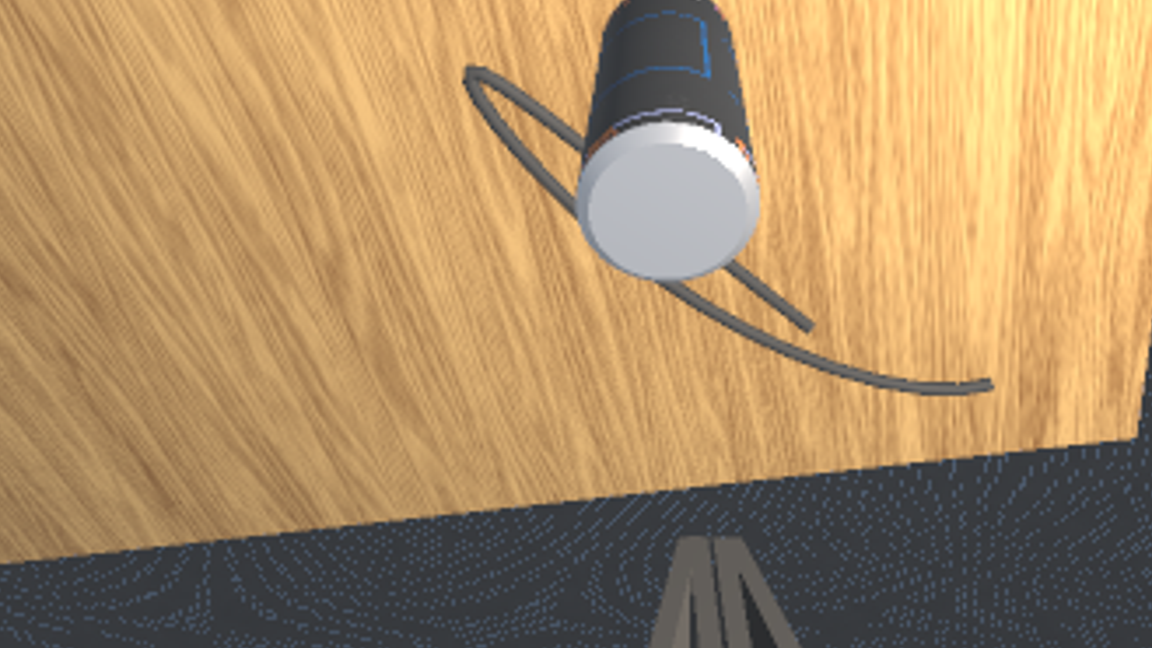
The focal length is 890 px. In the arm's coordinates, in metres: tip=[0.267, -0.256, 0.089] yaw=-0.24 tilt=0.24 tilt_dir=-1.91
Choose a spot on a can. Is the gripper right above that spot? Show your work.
Can: pixel (667, 141)
Going straight down, the gripper lands at: (687, 127)
Error right in the image: about -0.006 m
Error up in the image: about -0.002 m
Image right, in the arm's axes = (cos(yaw), sin(yaw)) = (cos(-0.24), sin(-0.24)) = (0.971, -0.238)
Image up, in the arm's axes = (-sin(yaw), cos(yaw)) = (0.238, 0.971)
Move = error right * image right + error up * image up = -0.006 * (0.971, -0.238) + (-0.002) * (0.238, 0.971) = (-0.006, -0.001) m
New position = tip + move = (0.267, -0.256) + (-0.006, -0.001) = (0.261, -0.257) m
Distance to move = sqrt((-0.006)^2 + (-0.001)^2) = 0.006 m
Lined up (within 0.02 m)? 0.006 < 0.02, so yes
